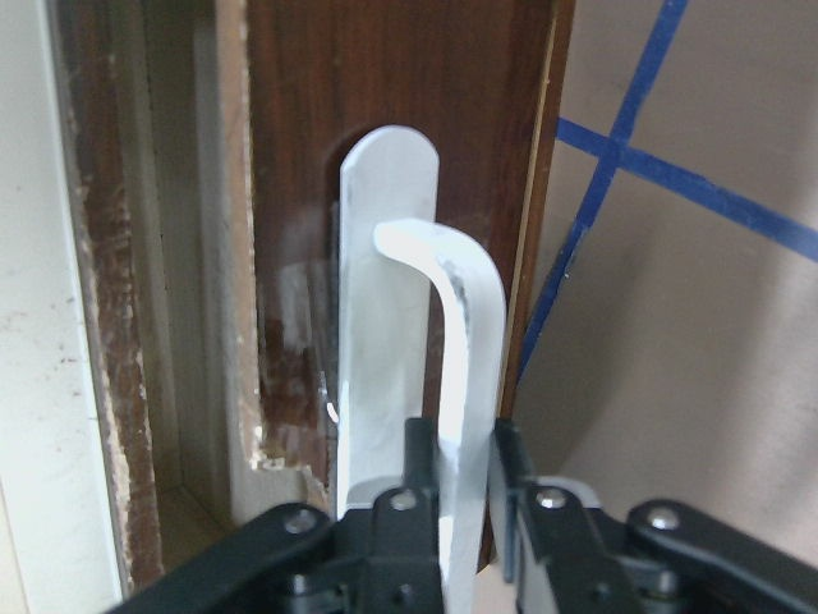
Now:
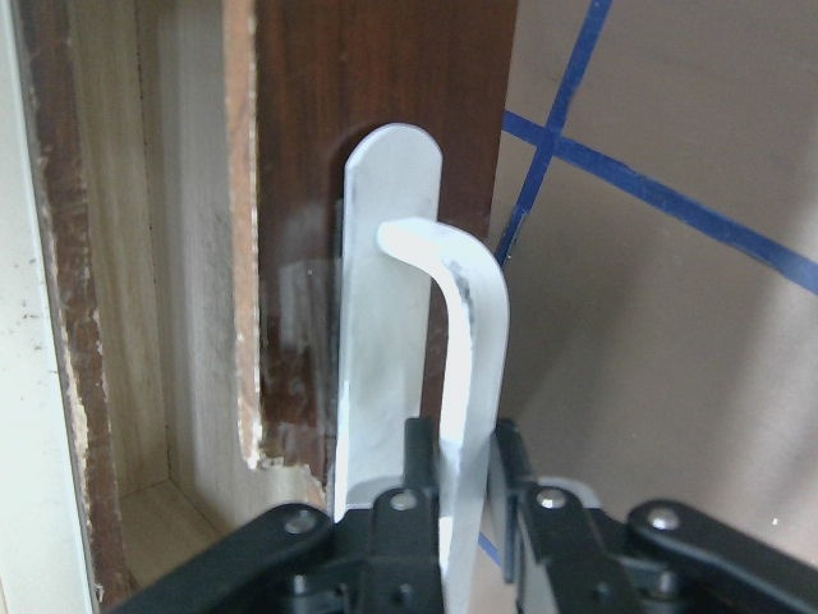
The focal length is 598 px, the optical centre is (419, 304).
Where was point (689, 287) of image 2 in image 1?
[778, 311]
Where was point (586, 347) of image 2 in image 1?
[654, 373]
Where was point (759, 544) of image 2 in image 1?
on the gripper
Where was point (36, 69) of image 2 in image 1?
[75, 89]
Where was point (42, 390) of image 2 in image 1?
[81, 439]
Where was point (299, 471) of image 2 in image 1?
moved
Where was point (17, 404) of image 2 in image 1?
[54, 456]
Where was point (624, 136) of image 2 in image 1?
[701, 146]
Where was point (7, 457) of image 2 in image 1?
[43, 513]
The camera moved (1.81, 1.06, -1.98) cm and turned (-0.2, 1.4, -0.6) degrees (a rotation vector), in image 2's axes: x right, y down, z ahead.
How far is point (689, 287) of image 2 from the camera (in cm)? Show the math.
Same point in image 1: (778, 311)
Lens distortion: small
Without the rotation = (778, 311) rotated by (0.2, -1.4, 0.6) degrees = (758, 312)
Shift in x = 758 - 689 = 69 px
Pixels from centre = 758 - 419 = 339 px
Depth = (focal length * move right - pixels from centre * move ahead) / shift = (598 * 1.81 - 339 * (-1.98)) / 69 = (1082.38 - (-671.22)) / 69 = 1753.6 / 69 = 25.4 cm
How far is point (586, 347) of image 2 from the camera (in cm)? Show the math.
Same point in image 1: (654, 373)
Lens distortion: small
Without the rotation = (654, 373) rotated by (0.2, -1.4, 0.6) degrees = (636, 373)
Shift in x = 636 - 586 = 50 px
Pixels from centre = 636 - 419 = 217 px
Depth = (focal length * move right - pixels from centre * move ahead) / shift = (598 * 1.81 - 217 * (-1.98)) / 50 = (1082.38 - (-429.66)) / 50 = 1512.04 / 50 = 30.2 cm
